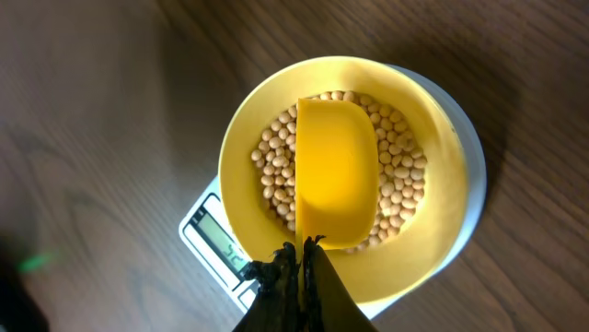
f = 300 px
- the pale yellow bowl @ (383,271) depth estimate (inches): 6.1
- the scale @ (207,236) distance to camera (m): 0.247
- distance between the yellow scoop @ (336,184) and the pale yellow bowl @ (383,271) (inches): 2.8
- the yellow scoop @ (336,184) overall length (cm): 5.8
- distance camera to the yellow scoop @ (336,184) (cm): 11.0
